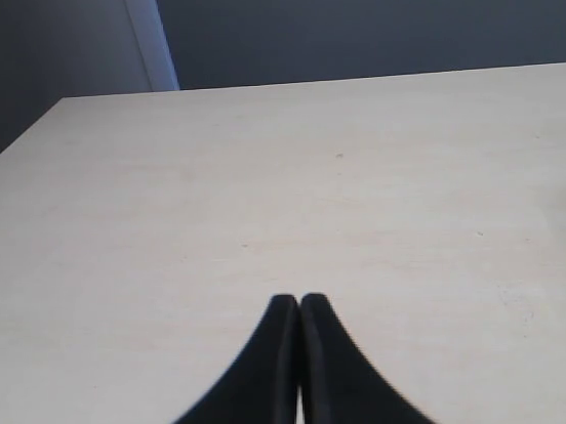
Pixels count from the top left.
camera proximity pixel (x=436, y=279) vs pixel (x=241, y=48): pixel (x=436, y=279)
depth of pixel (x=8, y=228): 48.6 cm
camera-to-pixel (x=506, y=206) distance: 42.0 cm
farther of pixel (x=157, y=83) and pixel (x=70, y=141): pixel (x=157, y=83)
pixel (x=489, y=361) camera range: 30.4 cm
